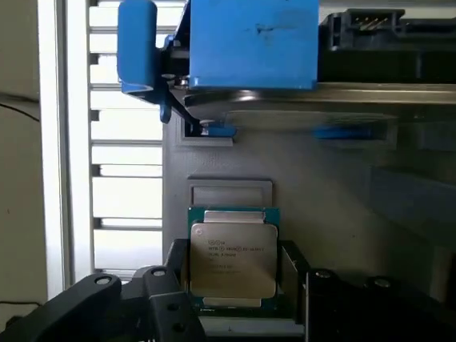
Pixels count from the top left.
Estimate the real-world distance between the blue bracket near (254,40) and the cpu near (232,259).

about 4.1 inches

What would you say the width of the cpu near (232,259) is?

about 1.5 inches

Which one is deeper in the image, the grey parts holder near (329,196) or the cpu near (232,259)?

the grey parts holder

